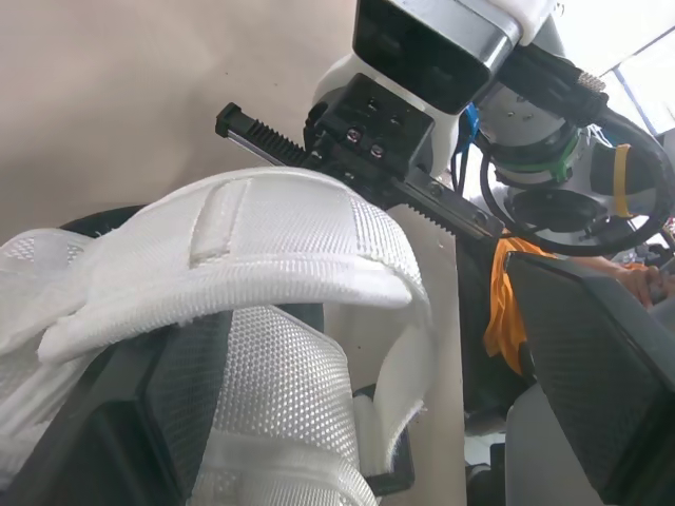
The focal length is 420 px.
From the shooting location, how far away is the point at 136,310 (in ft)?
0.198

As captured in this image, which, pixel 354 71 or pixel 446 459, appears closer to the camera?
pixel 354 71

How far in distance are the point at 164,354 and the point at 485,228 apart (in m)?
0.125

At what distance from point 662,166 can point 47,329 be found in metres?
0.218

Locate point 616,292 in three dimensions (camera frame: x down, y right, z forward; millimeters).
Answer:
(7, 47, 69)

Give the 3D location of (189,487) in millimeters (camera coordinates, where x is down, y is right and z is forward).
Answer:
(41, -25, 71)

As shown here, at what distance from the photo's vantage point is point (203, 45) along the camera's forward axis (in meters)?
0.227

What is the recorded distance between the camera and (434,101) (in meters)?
0.131

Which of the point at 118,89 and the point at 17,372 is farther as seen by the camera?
the point at 118,89

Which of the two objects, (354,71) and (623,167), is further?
(623,167)

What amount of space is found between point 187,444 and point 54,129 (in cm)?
12.7

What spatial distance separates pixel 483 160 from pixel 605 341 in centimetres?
22.7

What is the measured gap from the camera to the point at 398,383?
108 mm

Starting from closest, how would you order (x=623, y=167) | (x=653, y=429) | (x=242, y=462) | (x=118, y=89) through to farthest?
(x=653, y=429), (x=242, y=462), (x=118, y=89), (x=623, y=167)

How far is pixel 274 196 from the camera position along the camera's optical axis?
80mm

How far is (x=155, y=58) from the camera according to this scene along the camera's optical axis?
0.196 m

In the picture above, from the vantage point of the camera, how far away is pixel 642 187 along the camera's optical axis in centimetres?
26.4

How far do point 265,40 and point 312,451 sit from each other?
0.267m

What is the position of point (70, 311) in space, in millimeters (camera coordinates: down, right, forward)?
(10, -43, 66)

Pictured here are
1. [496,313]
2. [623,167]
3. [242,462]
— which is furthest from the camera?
[496,313]

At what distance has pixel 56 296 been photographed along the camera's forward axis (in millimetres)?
70

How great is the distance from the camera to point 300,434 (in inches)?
3.63
